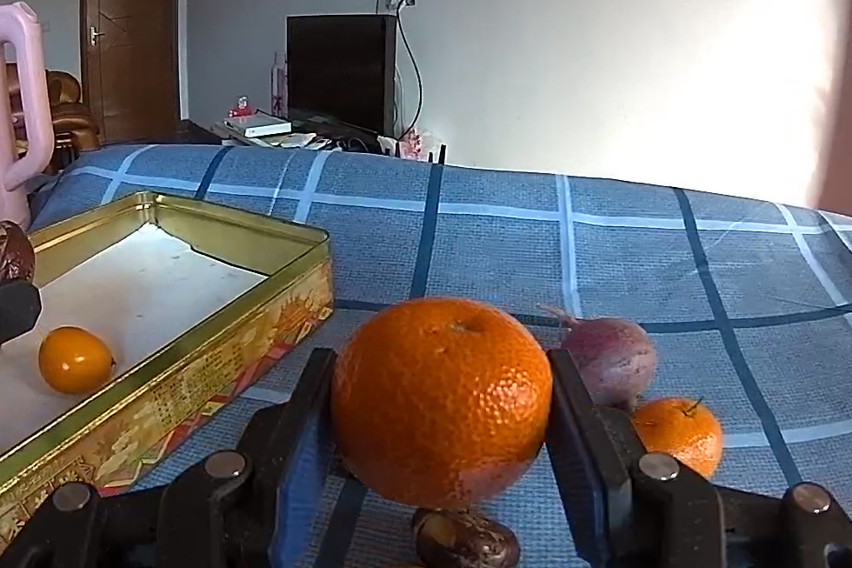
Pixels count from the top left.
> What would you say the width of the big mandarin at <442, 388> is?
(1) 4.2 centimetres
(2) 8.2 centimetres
1
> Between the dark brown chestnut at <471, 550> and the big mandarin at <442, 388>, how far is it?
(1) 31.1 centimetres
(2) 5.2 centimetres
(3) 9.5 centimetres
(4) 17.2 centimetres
3
